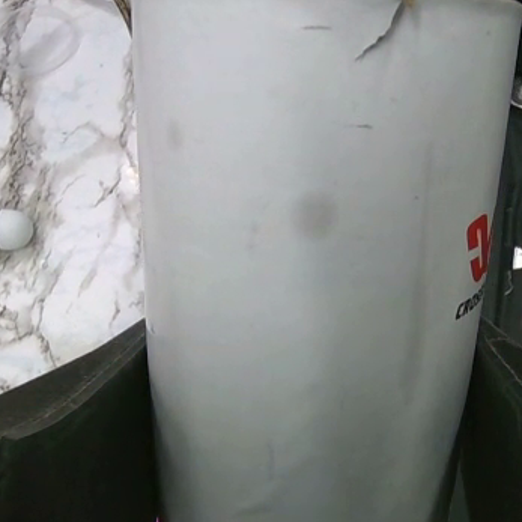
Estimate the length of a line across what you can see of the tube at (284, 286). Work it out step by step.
Physical span ≈ 5.4 cm
Edge pixels: (145, 286), (482, 286)
Span in the image = 482 − 145 = 337 px
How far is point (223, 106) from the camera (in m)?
0.074
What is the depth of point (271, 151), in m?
0.074
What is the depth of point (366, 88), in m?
0.072
